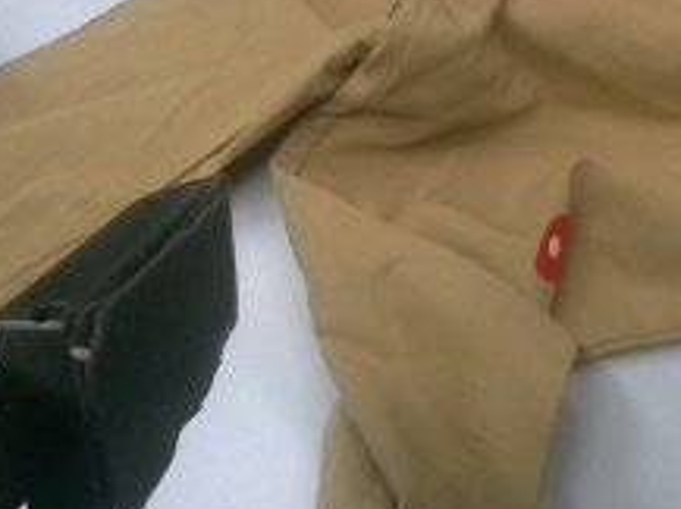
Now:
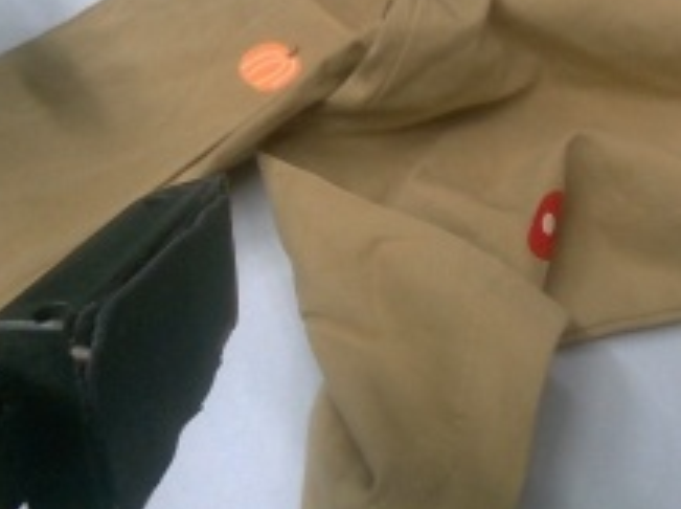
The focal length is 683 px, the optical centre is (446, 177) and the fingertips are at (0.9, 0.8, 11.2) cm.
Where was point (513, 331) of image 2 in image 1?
[525, 357]
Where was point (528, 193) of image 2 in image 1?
[535, 216]
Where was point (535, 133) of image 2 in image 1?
[539, 156]
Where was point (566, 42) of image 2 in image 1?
[569, 59]
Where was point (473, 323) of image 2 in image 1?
[482, 344]
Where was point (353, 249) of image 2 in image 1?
[367, 270]
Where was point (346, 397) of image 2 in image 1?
[365, 417]
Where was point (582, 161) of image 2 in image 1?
[586, 185]
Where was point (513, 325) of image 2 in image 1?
[525, 350]
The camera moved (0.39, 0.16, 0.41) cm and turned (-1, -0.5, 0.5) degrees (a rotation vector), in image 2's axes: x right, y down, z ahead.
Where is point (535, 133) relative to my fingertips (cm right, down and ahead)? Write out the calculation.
Same point in image 1: (539, 156)
Lens distortion: small
With the camera's turn undone = (539, 156) rotated by (1, 0.5, -0.5) degrees = (545, 143)
Parallax in x = 545 - 535 = 10 px
Pixels from centre = 545 - 446 = 99 px
Depth = (focal length * move right - pixels from centre * move ahead) / parallax = (683 * 0.39 - 99 * 0.41) / 10 = (266.37 - 40.59) / 10 = 225.78 / 10 = 22.6 cm
Right of the camera = (x - centre x) * depth / focal length = (535 - 446) * 22.6 / 683 = 2.9 cm
Down from the camera = (y - centre y) * depth / focal length = (133 - 177) * 22.6 / 683 = -1.5 cm
Offset = (right, down, depth) - fingertips = (2.9, -1.5, 22.6) - (0.9, 0.8, 11.2) = (2.0, -2.3, 11.4) cm
Between the fingers? no
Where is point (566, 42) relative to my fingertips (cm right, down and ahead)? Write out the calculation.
Same point in image 1: (569, 59)
Lens distortion: small
With the camera's turn undone = (569, 59) rotated by (1, 0.5, -0.5) degrees = (574, 45)
Parallax in x = 574 - 566 = 8 px, too small to triangulate
Estimated depth: about 22.5 cm
Right of the camera = (x - centre x) * depth / focal length = (566 - 446) * 22.5 / 683 = 4.0 cm
Down from the camera = (y - centre y) * depth / focal length = (42 - 177) * 22.5 / 683 = -4.4 cm
Offset = (right, down, depth) - fingertips = (4.0, -4.4, 22.5) - (0.9, 0.8, 11.2) = (3.1, -5.2, 11.3) cm
Between the fingers? no
